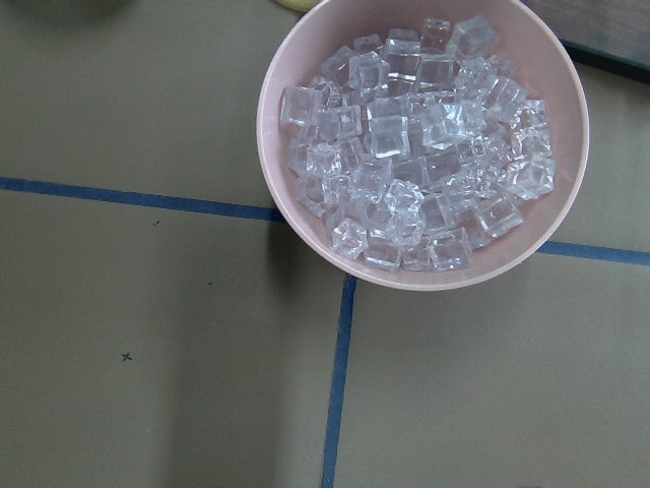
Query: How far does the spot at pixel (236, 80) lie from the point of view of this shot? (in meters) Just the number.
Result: 0.387
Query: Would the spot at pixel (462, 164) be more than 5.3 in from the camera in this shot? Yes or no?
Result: yes
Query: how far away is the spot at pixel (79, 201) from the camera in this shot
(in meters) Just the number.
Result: 0.378
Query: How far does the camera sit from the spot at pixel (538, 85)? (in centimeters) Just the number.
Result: 31.4
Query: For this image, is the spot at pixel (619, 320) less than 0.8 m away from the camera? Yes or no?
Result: yes
